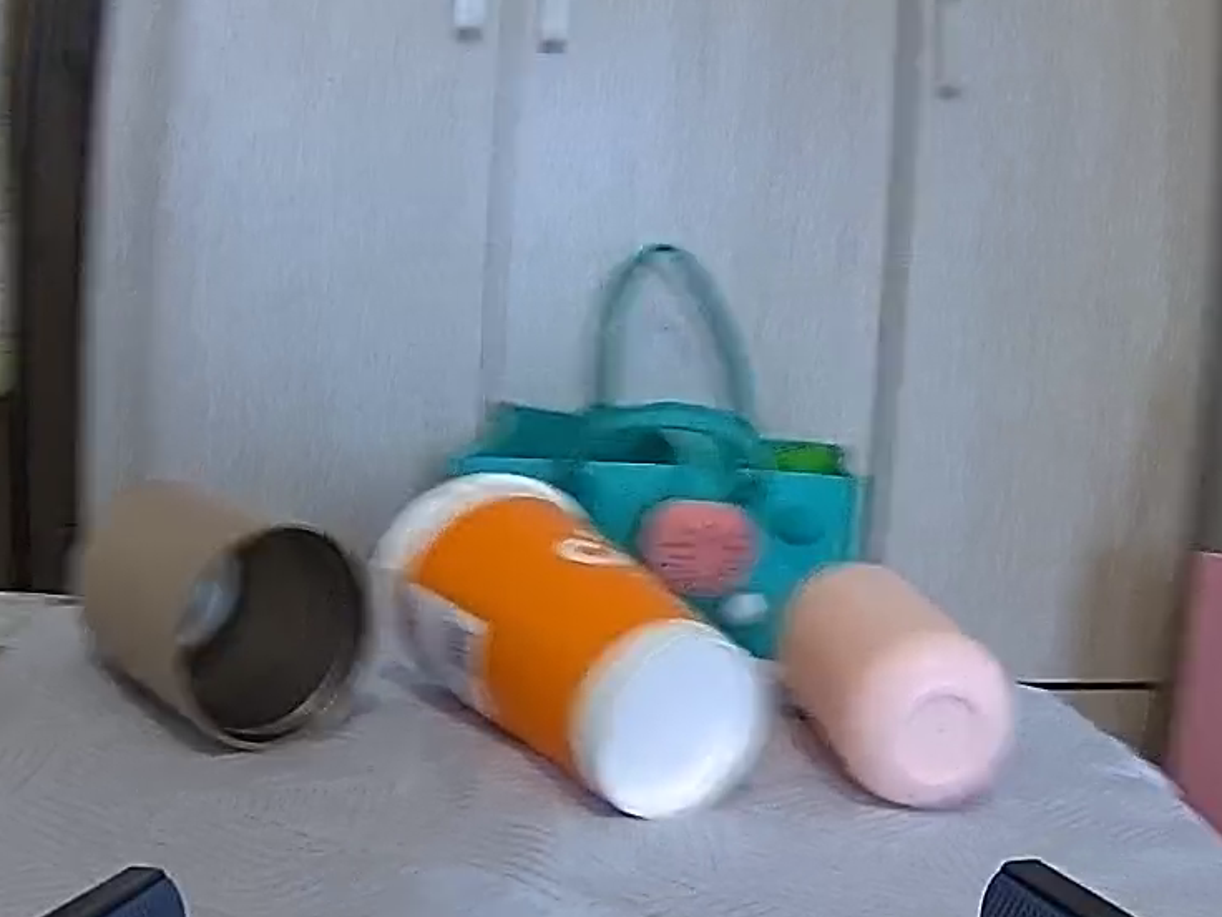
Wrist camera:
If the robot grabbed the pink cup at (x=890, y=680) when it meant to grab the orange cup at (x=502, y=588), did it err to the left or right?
right

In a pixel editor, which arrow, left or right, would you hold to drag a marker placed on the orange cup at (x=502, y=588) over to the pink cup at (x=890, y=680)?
right

